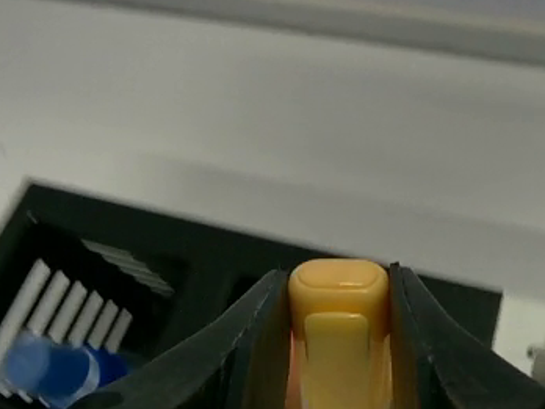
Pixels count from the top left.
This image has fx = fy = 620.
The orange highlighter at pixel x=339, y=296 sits 1.1 centimeters from the gripper's fingertips.
